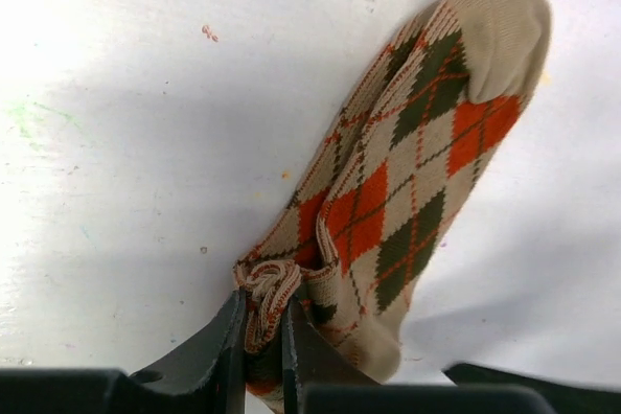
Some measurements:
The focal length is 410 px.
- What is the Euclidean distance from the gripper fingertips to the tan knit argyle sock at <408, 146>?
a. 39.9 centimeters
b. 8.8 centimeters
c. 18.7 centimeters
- b
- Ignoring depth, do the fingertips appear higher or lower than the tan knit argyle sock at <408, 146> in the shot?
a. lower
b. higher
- a
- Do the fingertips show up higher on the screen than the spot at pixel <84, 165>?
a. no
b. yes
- a
